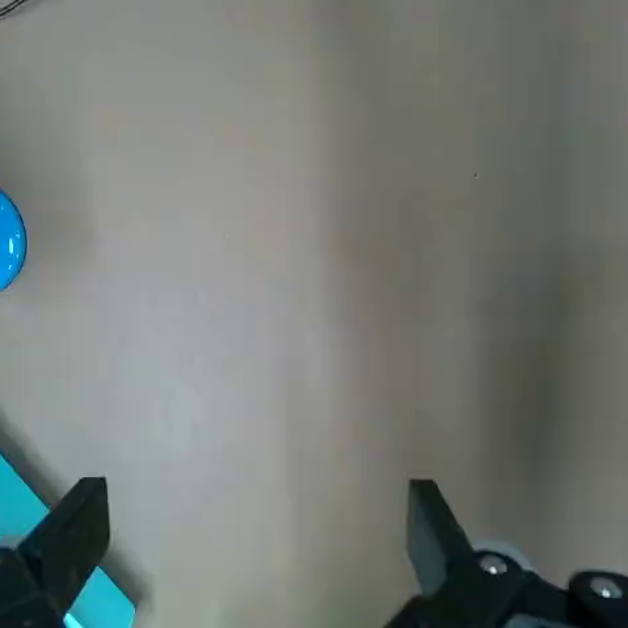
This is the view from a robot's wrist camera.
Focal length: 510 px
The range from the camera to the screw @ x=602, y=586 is 8.9 cm.
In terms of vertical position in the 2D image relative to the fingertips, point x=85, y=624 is further down.
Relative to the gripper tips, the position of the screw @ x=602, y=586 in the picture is lower.
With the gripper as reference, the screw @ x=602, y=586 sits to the right.
